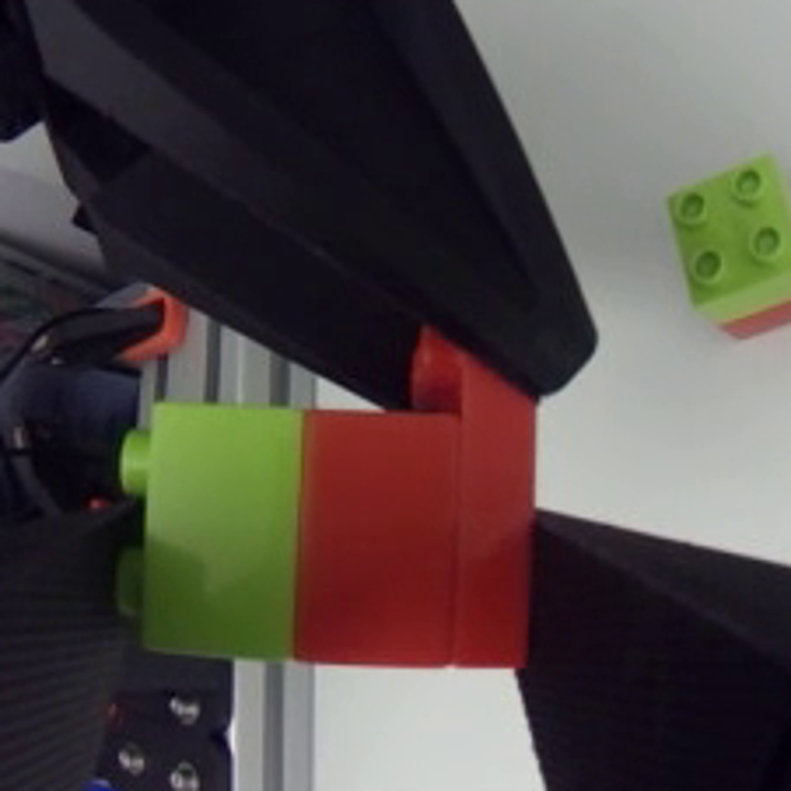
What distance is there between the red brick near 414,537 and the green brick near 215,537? 1.1 in
